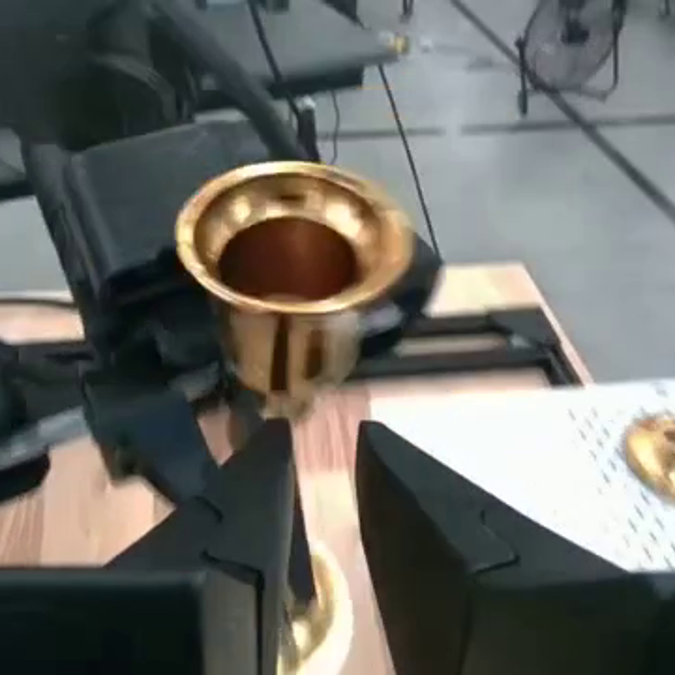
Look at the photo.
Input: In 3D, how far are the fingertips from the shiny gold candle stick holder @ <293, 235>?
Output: 0.039m.
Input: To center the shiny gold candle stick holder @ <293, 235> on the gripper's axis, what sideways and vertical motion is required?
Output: 0.006m left, 0.034m up.
